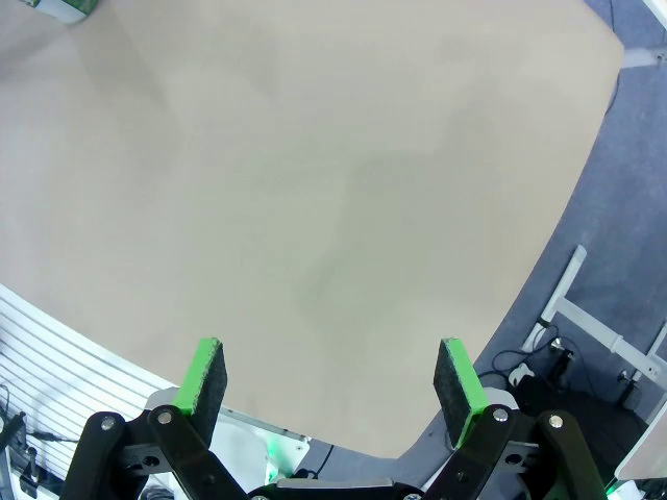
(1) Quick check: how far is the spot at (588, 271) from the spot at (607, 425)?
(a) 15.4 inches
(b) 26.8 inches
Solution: (b) 26.8 inches
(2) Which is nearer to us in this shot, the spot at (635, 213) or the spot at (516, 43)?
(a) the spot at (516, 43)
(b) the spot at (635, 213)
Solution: (a) the spot at (516, 43)
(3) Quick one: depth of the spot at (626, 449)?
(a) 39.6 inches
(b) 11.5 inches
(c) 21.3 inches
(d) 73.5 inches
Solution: (a) 39.6 inches
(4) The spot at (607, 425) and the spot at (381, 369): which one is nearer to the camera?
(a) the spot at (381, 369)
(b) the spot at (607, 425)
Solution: (a) the spot at (381, 369)
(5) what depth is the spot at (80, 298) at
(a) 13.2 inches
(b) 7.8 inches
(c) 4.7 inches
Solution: (a) 13.2 inches
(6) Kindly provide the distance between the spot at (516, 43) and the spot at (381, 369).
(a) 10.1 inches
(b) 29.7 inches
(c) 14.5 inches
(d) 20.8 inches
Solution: (c) 14.5 inches
